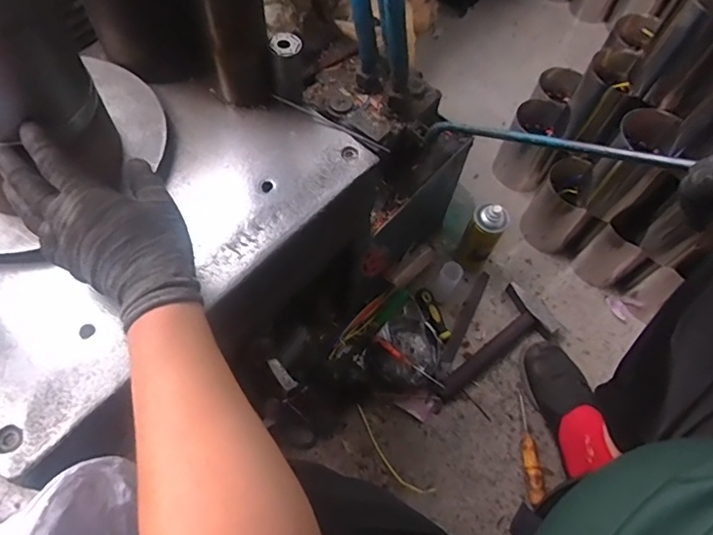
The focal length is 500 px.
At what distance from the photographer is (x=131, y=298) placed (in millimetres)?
381

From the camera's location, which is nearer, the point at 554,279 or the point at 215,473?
the point at 215,473

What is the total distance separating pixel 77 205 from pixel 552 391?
0.763 meters

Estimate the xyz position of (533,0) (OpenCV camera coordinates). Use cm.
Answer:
(52.7, -79.4, 148.4)

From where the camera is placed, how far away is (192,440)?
1.048ft

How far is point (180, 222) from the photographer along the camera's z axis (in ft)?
1.353

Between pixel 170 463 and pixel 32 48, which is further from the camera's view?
pixel 32 48

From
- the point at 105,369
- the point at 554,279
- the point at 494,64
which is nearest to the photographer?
the point at 105,369

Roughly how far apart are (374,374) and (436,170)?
357 millimetres

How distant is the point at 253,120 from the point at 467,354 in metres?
0.577

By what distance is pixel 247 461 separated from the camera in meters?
0.314

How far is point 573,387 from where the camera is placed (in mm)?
845

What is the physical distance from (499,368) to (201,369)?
688mm

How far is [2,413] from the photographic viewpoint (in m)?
0.410

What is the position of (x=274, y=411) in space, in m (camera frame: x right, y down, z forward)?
(-0.137, 0.239, 0.825)

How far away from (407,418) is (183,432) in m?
0.590

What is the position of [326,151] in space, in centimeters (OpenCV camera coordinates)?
(-3.4, -13.3, 57.0)

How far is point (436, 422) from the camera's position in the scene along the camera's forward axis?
86.0 centimetres

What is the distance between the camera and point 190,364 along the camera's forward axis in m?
0.351

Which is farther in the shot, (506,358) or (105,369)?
(506,358)

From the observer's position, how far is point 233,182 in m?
0.542

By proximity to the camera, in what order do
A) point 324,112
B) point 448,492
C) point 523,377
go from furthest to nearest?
point 523,377 > point 448,492 > point 324,112

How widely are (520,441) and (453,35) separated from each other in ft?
3.437
